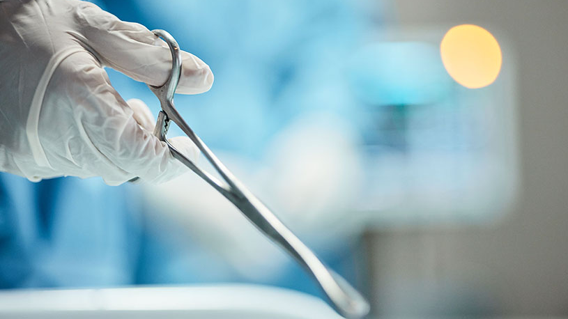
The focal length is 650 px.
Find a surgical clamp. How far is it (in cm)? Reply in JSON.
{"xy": [249, 200], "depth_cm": 34.1}
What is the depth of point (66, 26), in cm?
36.2
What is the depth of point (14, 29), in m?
0.359
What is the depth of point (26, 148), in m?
0.372
